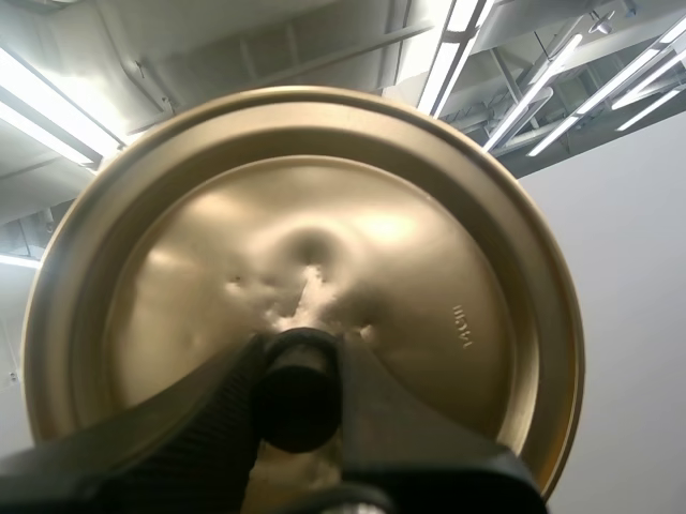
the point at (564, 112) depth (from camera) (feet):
15.9
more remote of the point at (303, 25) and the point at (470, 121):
point at (470, 121)
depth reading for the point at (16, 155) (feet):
6.8
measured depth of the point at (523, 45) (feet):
13.3
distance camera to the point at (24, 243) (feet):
10.6
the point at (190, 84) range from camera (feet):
6.7
